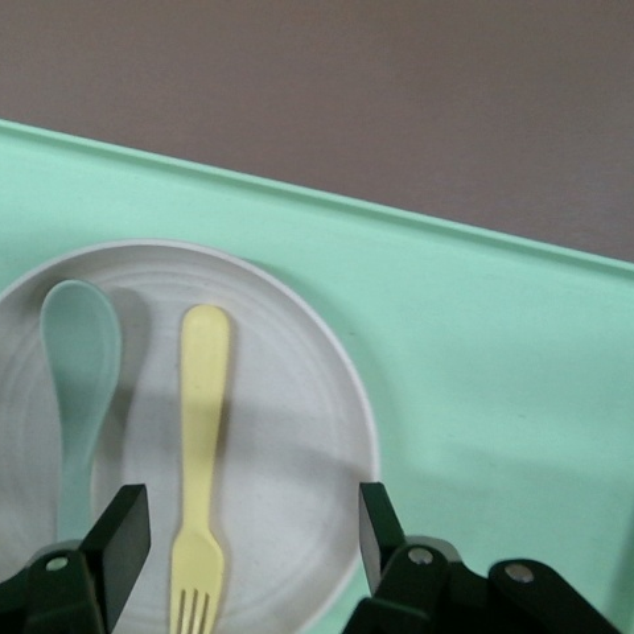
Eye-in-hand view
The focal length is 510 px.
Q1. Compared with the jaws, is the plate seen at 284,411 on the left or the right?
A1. Right

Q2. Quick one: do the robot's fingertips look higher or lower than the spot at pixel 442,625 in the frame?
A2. Higher

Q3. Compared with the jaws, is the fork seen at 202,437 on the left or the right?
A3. Left

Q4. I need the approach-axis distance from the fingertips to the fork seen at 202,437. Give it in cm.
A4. 7.7 cm

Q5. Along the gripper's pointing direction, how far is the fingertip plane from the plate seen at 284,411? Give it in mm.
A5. 80 mm

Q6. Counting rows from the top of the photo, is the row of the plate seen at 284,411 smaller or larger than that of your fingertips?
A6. Smaller

